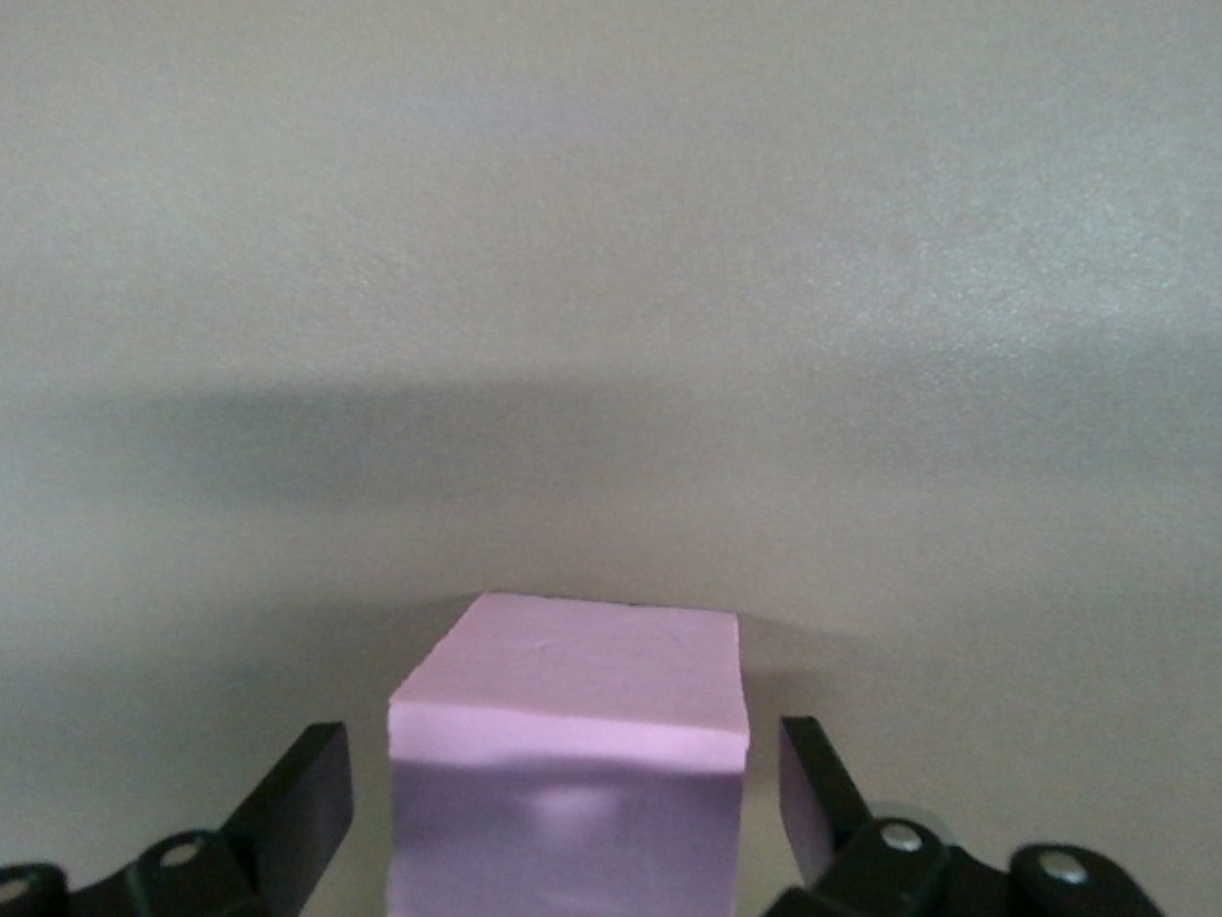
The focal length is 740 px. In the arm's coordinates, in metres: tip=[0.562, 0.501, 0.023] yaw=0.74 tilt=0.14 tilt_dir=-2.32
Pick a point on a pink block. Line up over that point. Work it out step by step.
Pink block: at (569, 734)
Where the gripper would land: (567, 730)
Offset right in the picture ≈ 0.008 m
Offset up in the picture ≈ 0.019 m
Picture right, in the arm's axes = (cos(yaw), sin(yaw)) = (cos(0.74), sin(0.74)) = (0.738, 0.674)
Picture up, in the arm's axes = (-sin(yaw), cos(yaw)) = (-0.674, 0.738)
Move = offset right * picture right + offset up * picture up = 0.008 * (0.738, 0.674) + 0.019 * (-0.674, 0.738) = (-0.007, 0.019) m
Target = tip + move = (0.562, 0.501) + (-0.007, 0.019) = (0.555, 0.520) m
Length of the move = sqrt((-0.007)^2 + 0.019^2) = 0.02025 m
Lined up already (within 0.02 m)? 0.02025 >= 0.02, so no
